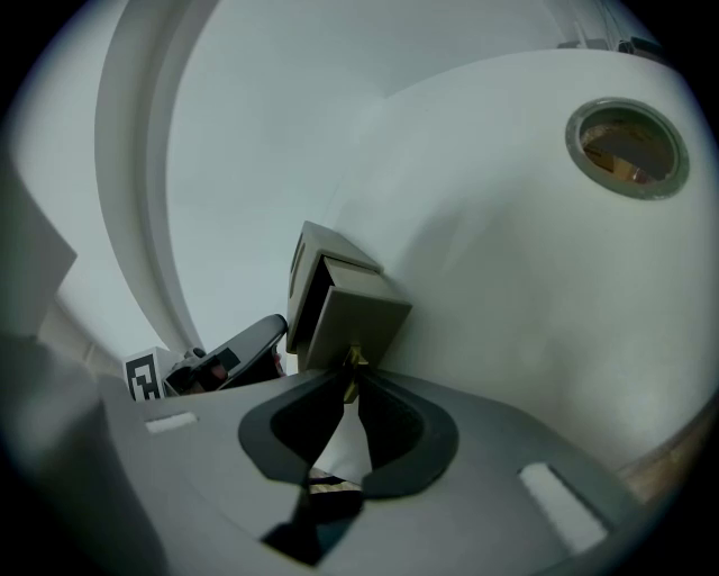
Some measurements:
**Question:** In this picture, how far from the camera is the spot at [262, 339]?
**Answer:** About 5.7 inches.

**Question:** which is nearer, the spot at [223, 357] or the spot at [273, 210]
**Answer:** The spot at [223, 357].

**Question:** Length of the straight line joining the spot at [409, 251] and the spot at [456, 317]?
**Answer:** About 2.7 inches.

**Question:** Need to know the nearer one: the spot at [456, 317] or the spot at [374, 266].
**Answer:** The spot at [456, 317].

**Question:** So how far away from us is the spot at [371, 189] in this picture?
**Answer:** About 9.2 inches.

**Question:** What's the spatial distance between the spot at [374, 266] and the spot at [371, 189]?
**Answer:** About 5.9 inches.

